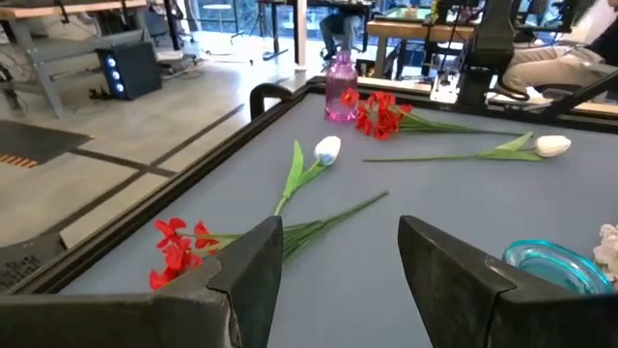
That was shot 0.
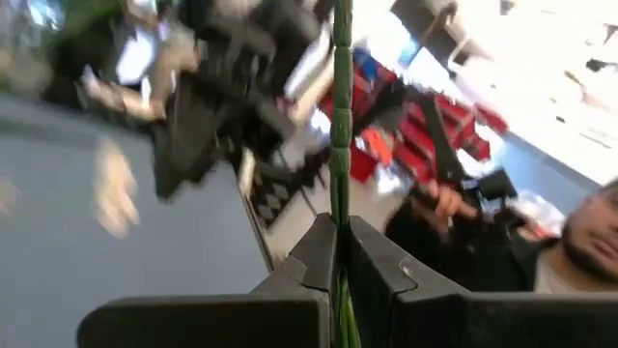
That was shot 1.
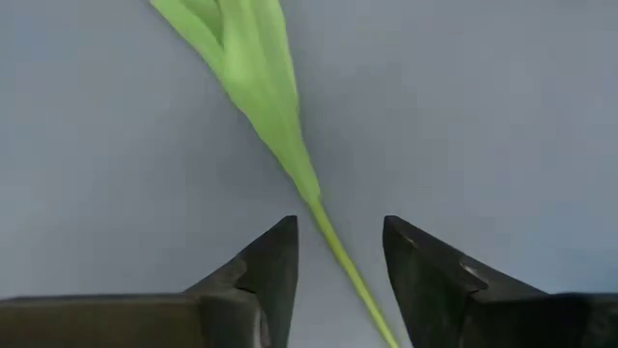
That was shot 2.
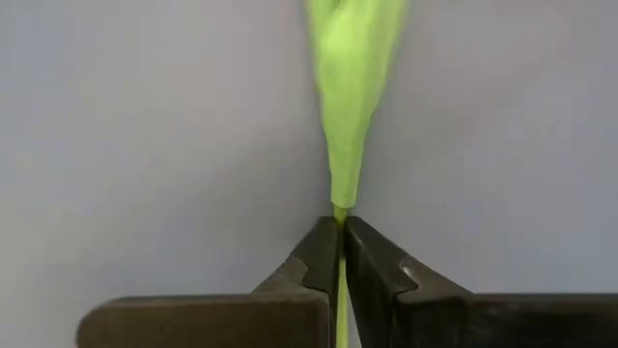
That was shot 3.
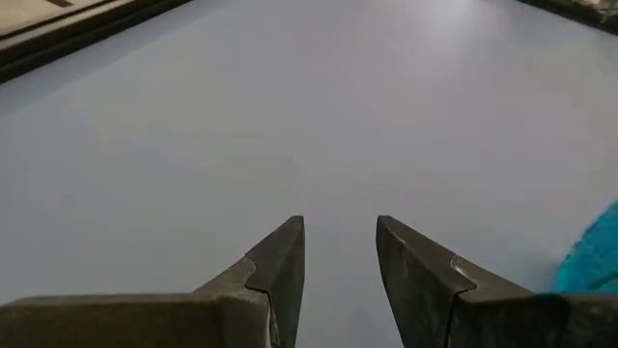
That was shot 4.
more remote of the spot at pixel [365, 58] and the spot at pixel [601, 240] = The spot at pixel [365, 58]
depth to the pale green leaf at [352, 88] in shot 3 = 0.1 m
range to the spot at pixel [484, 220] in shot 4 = 0.2 m
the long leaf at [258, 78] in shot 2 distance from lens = 0.1 m
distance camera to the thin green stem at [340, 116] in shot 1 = 0.1 m
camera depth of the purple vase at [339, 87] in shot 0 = 0.6 m
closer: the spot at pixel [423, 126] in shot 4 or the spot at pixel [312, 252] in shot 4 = The spot at pixel [312, 252] in shot 4
